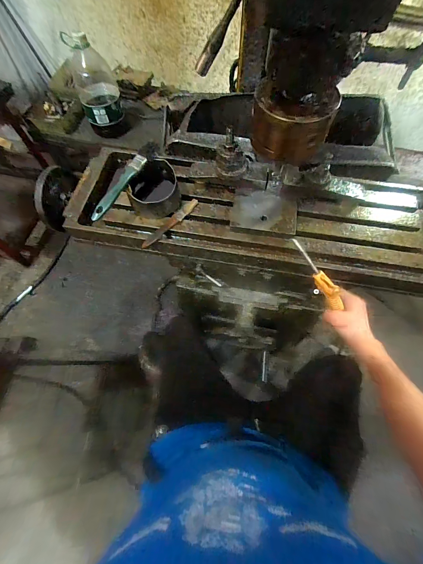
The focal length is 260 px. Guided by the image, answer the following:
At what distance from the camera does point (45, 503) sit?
2.809 ft

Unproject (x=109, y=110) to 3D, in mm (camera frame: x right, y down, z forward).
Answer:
(-459, -772, 1166)

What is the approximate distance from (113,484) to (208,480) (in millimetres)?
904

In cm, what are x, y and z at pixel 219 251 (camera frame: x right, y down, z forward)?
(1.6, -6.1, 51.8)

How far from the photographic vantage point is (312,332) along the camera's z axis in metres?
1.103

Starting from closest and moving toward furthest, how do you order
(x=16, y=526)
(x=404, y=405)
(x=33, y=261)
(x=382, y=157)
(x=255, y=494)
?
(x=255, y=494)
(x=404, y=405)
(x=382, y=157)
(x=16, y=526)
(x=33, y=261)

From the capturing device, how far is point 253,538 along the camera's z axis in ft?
0.764

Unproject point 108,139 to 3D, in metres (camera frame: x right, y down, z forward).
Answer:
(-0.524, -0.725, 1.317)

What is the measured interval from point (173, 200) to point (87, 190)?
0.215 meters

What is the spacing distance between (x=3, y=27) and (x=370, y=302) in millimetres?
2655

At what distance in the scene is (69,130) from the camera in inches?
51.16

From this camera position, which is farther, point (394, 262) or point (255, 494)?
point (394, 262)

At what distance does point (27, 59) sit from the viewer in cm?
154.0

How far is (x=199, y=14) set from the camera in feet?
3.936

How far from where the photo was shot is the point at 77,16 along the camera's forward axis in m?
1.332

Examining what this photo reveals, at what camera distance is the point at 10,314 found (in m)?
1.432

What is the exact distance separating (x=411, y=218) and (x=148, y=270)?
1.150 m

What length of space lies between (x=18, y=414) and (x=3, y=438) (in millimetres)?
68

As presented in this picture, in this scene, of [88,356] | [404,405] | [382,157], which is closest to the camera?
[404,405]

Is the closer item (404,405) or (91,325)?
(404,405)

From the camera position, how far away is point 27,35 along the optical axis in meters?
1.448

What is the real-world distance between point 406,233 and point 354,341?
0.813 ft

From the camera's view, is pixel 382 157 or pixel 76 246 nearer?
pixel 382 157
